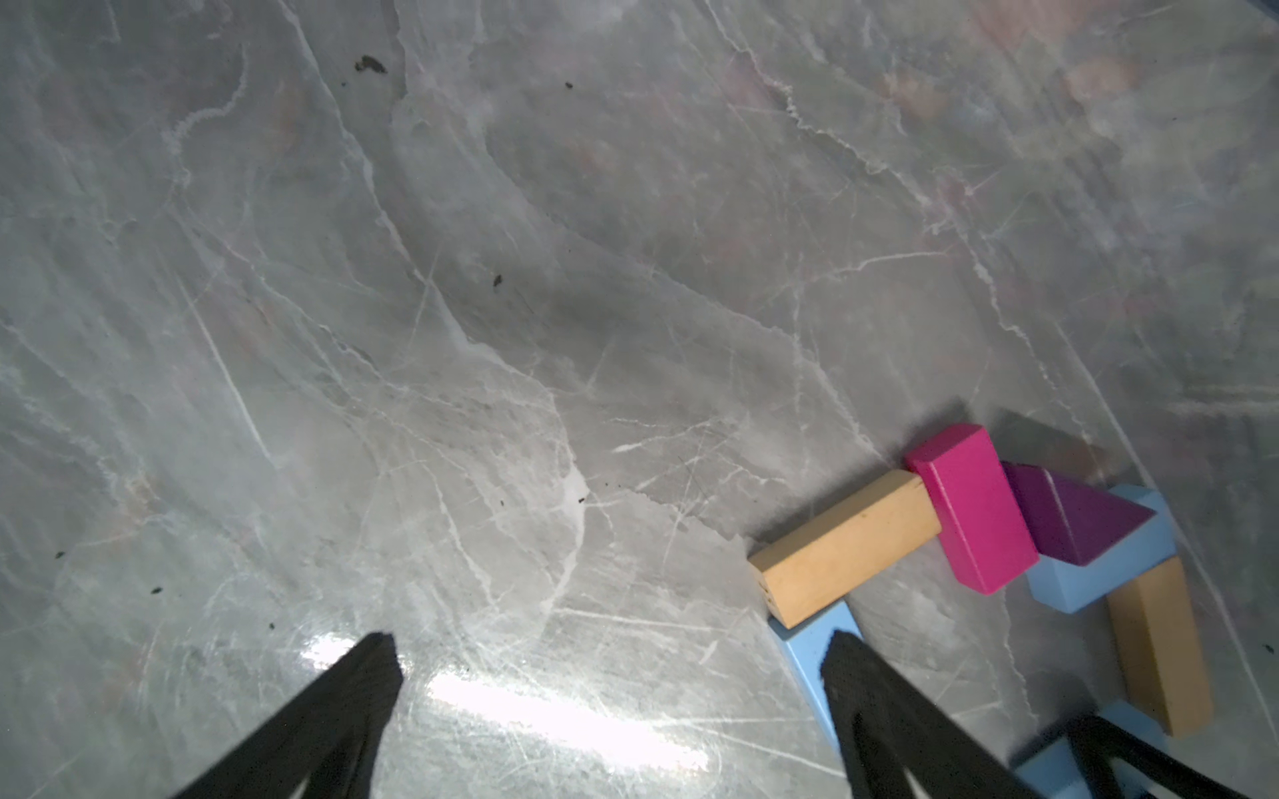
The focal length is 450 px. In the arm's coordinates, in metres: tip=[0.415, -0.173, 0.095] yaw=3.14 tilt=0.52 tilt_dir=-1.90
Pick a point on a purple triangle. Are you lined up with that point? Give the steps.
Purple triangle: at (1081, 520)
Where the gripper would land: (588, 545)
Error right in the picture ≈ 0.188 m
Error up in the picture ≈ 0.007 m
Picture right, in the arm's axes = (cos(yaw), sin(yaw)) = (cos(3.14), sin(3.14)) = (-1.000, 0.002)
Picture up, in the arm's axes = (-sin(yaw), cos(yaw)) = (-0.002, -1.000)
Move = error right * picture right + error up * picture up = 0.188 * (-1.000, 0.002) + 0.007 * (-0.002, -1.000) = (-0.188, -0.007) m
Target = tip + move = (0.415, -0.173) + (-0.188, -0.007) = (0.227, -0.180) m
Distance to move = sqrt((-0.188)^2 + (-0.007)^2) = 0.188 m
Lined up (within 0.02 m)? 0.188 >= 0.02, so no
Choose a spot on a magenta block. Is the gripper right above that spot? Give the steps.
Magenta block: at (988, 544)
Where the gripper would land: (588, 545)
Error right in the picture ≈ 0.163 m
Error up in the picture ≈ -0.004 m
Picture right, in the arm's axes = (cos(yaw), sin(yaw)) = (cos(3.14), sin(3.14)) = (-1.000, 0.002)
Picture up, in the arm's axes = (-sin(yaw), cos(yaw)) = (-0.002, -1.000)
Move = error right * picture right + error up * picture up = 0.163 * (-1.000, 0.002) + (-0.004) * (-0.002, -1.000) = (-0.163, 0.004) m
Target = tip + move = (0.415, -0.173) + (-0.163, 0.004) = (0.252, -0.169) m
Distance to move = sqrt((-0.163)^2 + 0.004^2) = 0.163 m
Lined up (within 0.02 m)? 0.163 >= 0.02, so no
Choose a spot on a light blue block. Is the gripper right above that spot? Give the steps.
Light blue block: at (1068, 586)
Where the gripper would land: (588, 545)
Error right in the picture ≈ 0.203 m
Error up in the picture ≈ -0.023 m
Picture right, in the arm's axes = (cos(yaw), sin(yaw)) = (cos(3.14), sin(3.14)) = (-1.000, 0.002)
Picture up, in the arm's axes = (-sin(yaw), cos(yaw)) = (-0.002, -1.000)
Move = error right * picture right + error up * picture up = 0.203 * (-1.000, 0.002) + (-0.023) * (-0.002, -1.000) = (-0.203, 0.023) m
Target = tip + move = (0.415, -0.173) + (-0.203, 0.023) = (0.212, -0.150) m
Distance to move = sqrt((-0.203)^2 + 0.023^2) = 0.204 m
Lined up (within 0.02 m)? 0.204 >= 0.02, so no
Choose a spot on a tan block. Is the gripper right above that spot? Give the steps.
Tan block: at (841, 547)
Where the gripper would land: (588, 545)
Error right in the picture ≈ 0.098 m
Error up in the picture ≈ -0.002 m
Picture right, in the arm's axes = (cos(yaw), sin(yaw)) = (cos(3.14), sin(3.14)) = (-1.000, 0.002)
Picture up, in the arm's axes = (-sin(yaw), cos(yaw)) = (-0.002, -1.000)
Move = error right * picture right + error up * picture up = 0.098 * (-1.000, 0.002) + (-0.002) * (-0.002, -1.000) = (-0.098, 0.002) m
Target = tip + move = (0.415, -0.173) + (-0.098, 0.002) = (0.317, -0.171) m
Distance to move = sqrt((-0.098)^2 + 0.002^2) = 0.098 m
Lined up (within 0.02 m)? 0.098 >= 0.02, so no
